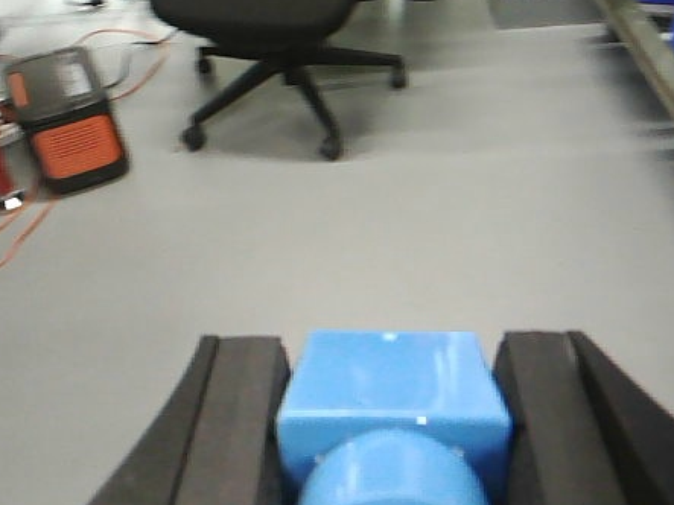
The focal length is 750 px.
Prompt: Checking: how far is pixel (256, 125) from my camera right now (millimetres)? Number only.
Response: 2065

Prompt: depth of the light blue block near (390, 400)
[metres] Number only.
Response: 0.101

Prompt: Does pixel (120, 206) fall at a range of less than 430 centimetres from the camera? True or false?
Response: True.

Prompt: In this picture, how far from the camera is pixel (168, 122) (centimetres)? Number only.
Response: 210.7

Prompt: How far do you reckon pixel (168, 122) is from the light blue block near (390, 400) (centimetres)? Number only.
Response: 209.6

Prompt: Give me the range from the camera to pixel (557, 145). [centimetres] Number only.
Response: 188.9

